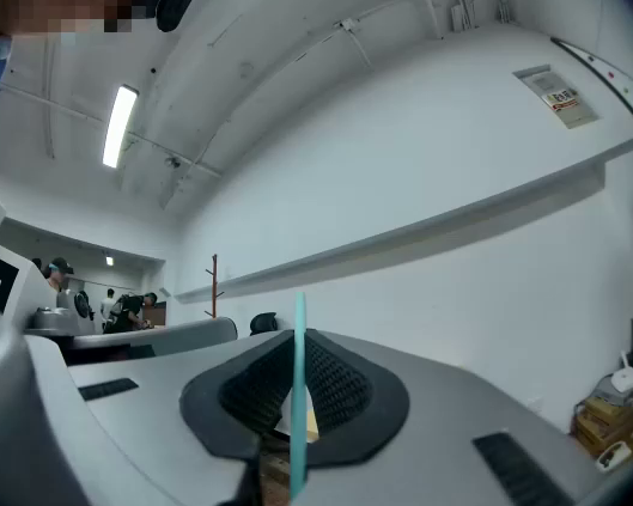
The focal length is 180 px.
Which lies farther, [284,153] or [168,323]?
[168,323]

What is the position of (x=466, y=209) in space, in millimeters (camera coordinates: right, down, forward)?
(779, -210, 786)

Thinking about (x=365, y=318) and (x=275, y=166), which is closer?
(x=365, y=318)

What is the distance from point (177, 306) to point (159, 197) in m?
2.172

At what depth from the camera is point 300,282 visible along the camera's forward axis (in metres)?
1.371

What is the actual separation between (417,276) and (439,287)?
0.136 metres

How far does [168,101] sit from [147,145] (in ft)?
2.841

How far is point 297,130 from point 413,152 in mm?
1162

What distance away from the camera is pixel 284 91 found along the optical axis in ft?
4.709

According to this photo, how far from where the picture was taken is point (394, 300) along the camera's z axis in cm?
99.6

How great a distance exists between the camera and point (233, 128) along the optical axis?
67.94 inches

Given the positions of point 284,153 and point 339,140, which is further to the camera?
point 284,153

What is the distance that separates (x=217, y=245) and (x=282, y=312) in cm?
116.4

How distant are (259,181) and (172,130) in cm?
152.7

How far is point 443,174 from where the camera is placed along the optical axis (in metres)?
0.807

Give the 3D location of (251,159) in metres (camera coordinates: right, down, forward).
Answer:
(-0.761, -1.117, 1.909)

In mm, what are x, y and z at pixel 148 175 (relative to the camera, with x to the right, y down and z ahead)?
(-2845, -1310, 2176)

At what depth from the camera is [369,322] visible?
41.22 inches

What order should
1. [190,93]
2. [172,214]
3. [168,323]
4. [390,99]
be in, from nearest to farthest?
[390,99], [190,93], [168,323], [172,214]

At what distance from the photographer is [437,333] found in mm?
837

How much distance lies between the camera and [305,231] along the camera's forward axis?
1231mm

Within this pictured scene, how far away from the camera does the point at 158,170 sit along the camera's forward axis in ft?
7.099

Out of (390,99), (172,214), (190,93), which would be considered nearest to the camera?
(390,99)
